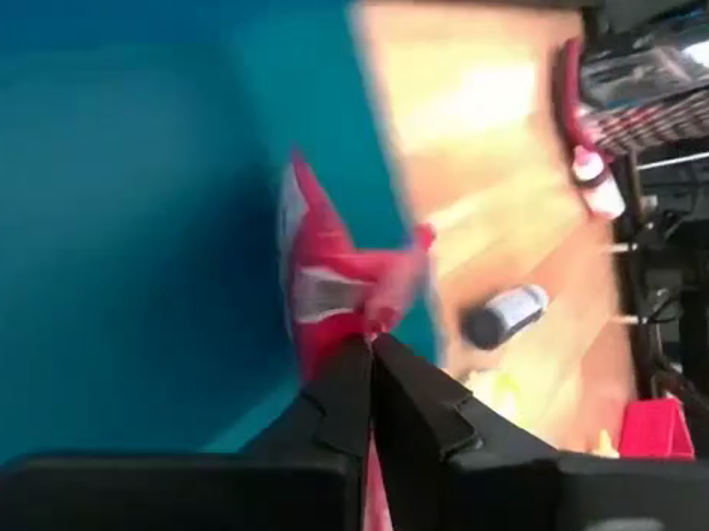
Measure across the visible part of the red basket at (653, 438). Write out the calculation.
Actual span: about 8.2 cm
Edges: (622, 427), (687, 429)
Span in pixels = sqrt((687 - 622)^2 + (429 - 427)^2) = 65 px
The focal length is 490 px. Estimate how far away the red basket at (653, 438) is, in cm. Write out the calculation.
Distance from the camera = focal length * actual span / span in pixels = 490 * 8.2 / 65 = 61.8 cm
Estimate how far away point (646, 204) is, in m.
0.760
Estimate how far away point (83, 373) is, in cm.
17.3
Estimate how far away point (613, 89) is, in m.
0.494
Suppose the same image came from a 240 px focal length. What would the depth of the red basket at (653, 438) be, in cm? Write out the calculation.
Distance from the camera = focal length * actual span / span in pixels = 240 * 8.2 / 65 = 30.3 cm
